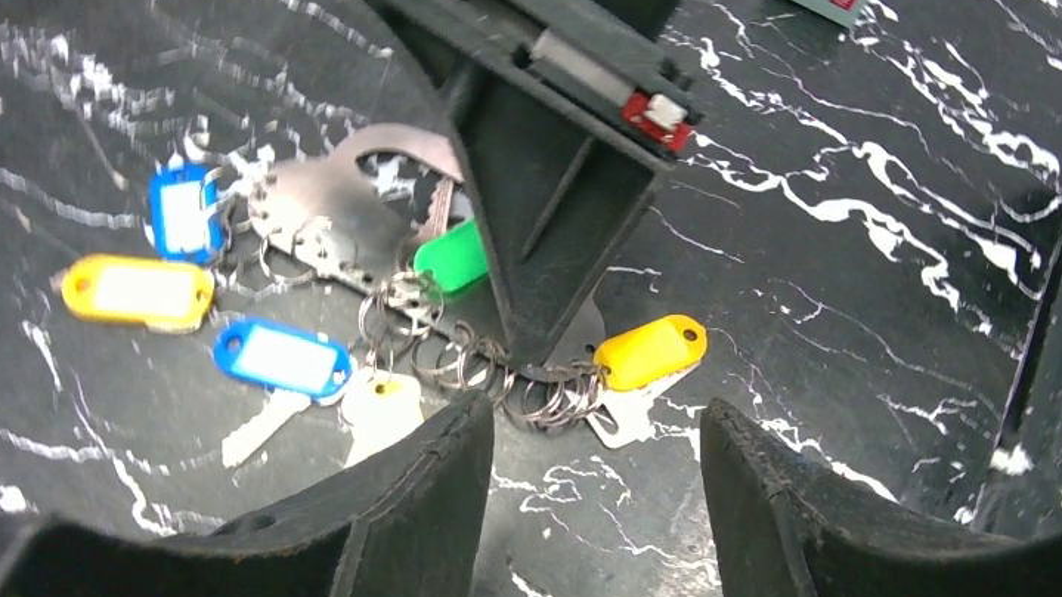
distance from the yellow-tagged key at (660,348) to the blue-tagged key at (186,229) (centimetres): 18.4
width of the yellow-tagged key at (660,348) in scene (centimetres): 2.2
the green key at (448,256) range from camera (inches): 9.7
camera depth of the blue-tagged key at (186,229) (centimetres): 23.7
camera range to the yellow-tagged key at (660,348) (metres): 0.249
